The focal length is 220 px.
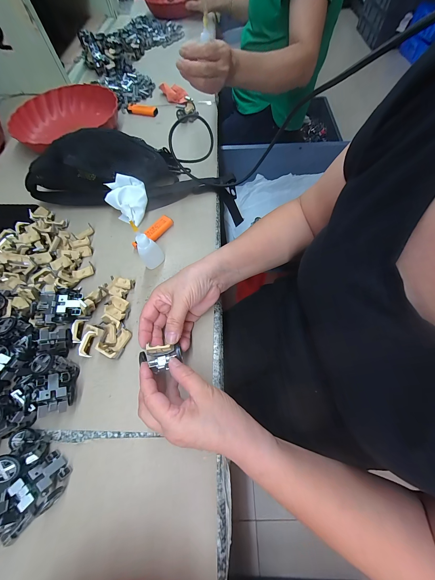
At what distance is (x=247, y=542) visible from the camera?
2.592 feet

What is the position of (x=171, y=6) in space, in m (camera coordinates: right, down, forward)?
(-0.179, -1.090, 0.872)

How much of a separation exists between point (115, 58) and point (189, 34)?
1.035 feet

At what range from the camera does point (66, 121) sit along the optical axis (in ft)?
2.052

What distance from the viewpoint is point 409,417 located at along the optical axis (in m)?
0.153

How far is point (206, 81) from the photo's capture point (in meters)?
0.442

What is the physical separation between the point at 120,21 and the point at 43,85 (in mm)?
601

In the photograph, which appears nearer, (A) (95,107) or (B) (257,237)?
(B) (257,237)

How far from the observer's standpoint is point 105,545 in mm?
232

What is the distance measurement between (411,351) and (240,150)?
2.529 feet

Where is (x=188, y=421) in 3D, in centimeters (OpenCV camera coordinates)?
(-2.7, 12.2, 20.7)

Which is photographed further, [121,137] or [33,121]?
[33,121]

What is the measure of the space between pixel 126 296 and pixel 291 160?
70.9 centimetres

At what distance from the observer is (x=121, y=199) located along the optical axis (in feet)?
1.303

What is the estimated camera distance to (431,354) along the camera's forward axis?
0.474 feet

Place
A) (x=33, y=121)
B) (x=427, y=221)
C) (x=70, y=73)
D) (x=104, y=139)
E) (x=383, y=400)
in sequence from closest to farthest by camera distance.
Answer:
(x=427, y=221)
(x=383, y=400)
(x=104, y=139)
(x=33, y=121)
(x=70, y=73)

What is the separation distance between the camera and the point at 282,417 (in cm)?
34.9

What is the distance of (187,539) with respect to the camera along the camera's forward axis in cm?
22.6

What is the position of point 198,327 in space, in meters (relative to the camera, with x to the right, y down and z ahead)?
(-0.029, 0.055, 0.325)

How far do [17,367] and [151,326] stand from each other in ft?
0.561

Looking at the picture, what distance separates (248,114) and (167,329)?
83.7cm

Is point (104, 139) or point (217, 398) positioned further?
point (104, 139)

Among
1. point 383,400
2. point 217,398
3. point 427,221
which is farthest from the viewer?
point 217,398
